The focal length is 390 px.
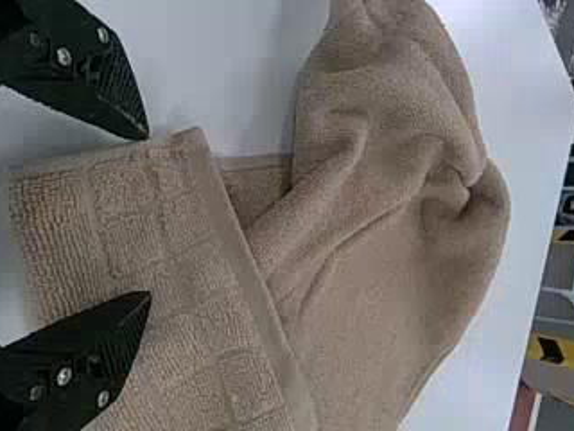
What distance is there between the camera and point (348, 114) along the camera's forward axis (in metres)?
0.244

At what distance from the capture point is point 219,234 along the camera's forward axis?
20.0 centimetres

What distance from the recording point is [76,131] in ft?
0.592

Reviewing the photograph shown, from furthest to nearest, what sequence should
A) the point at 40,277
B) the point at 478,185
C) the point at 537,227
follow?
the point at 537,227 > the point at 478,185 > the point at 40,277

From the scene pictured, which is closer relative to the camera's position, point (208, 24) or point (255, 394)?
point (255, 394)

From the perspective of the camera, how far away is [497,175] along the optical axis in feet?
0.918

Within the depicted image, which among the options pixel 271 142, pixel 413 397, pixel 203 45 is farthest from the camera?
pixel 413 397

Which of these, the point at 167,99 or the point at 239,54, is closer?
the point at 167,99

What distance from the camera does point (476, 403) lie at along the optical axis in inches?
15.61

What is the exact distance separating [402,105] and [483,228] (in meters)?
0.113

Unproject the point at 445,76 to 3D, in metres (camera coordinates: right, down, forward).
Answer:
(0.109, -0.095, 0.264)

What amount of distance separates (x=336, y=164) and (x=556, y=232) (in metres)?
2.342

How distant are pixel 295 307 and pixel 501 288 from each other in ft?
0.999

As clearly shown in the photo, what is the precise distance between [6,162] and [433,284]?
0.290m

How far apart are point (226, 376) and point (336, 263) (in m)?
0.109

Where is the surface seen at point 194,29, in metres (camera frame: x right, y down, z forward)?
(-0.051, -0.103, 0.215)

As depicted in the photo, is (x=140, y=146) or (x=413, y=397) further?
(x=413, y=397)

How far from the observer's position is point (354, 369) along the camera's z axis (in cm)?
28.0

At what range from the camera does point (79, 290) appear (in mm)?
174

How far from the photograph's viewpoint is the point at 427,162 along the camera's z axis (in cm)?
26.1

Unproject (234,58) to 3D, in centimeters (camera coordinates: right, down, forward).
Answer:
(-3.1, -9.3, 23.0)

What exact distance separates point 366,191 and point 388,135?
0.039m

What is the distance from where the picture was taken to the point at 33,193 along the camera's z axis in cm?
16.4
